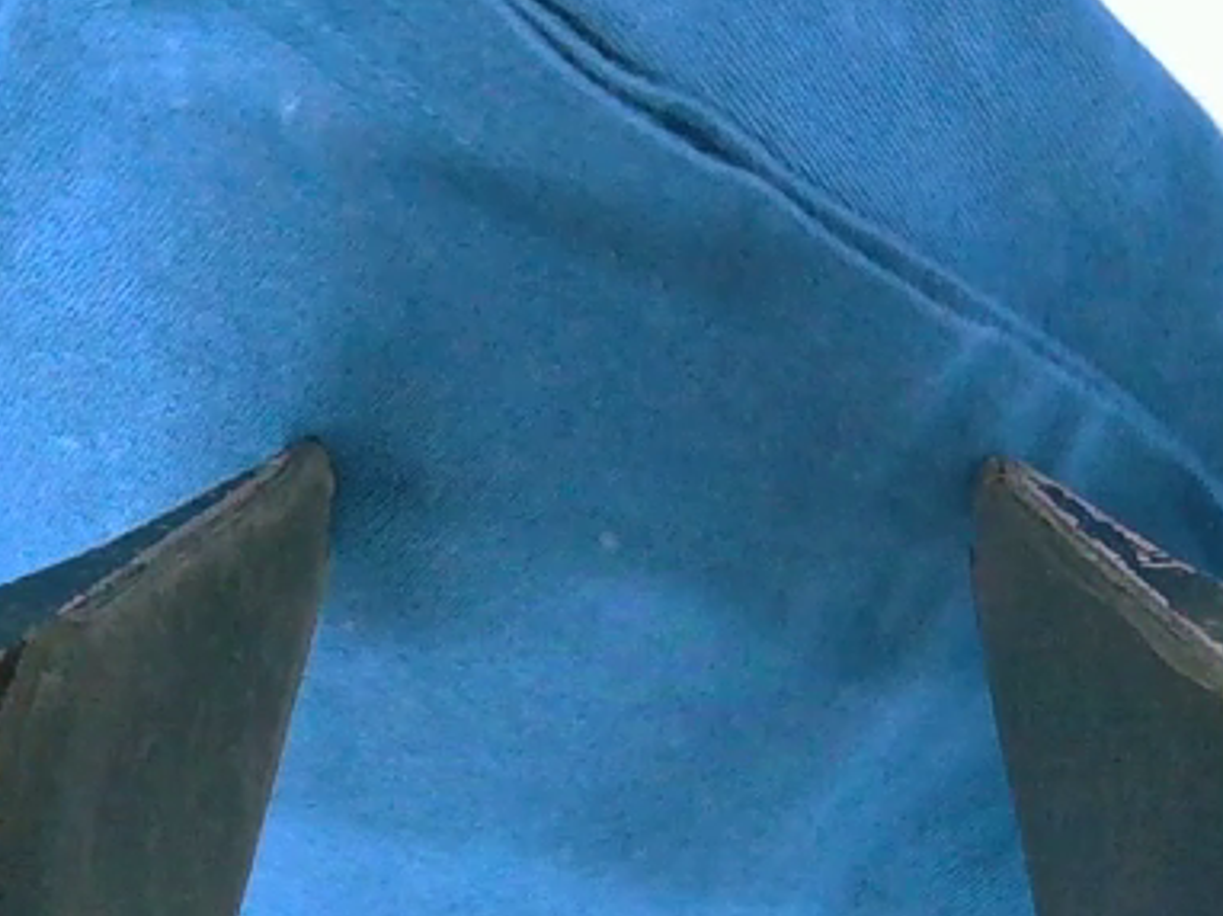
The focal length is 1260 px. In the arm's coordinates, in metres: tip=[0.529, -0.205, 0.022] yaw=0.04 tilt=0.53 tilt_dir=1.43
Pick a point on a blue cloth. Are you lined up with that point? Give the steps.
Blue cloth: pixel (385, 8)
Where the gripper would land: (646, 483)
Error right in the picture ≈ -0.027 m
Error up in the picture ≈ 0.055 m
Picture right, in the arm's axes = (cos(yaw), sin(yaw)) = (cos(0.04), sin(0.04)) = (0.999, 0.040)
Picture up, in the arm's axes = (-sin(yaw), cos(yaw)) = (-0.040, 0.999)
Move = error right × picture right + error up × picture up = -0.027 × (0.999, 0.040) + 0.055 × (-0.040, 0.999) = (-0.029, 0.054) m
New position = tip + move = (0.529, -0.205) + (-0.029, 0.054) = (0.500, -0.151) m
Distance to move = √((-0.029)² + 0.054²) = 0.061 m
Lined up (within 0.02 m)? 0.061 ≥ 0.02, so no
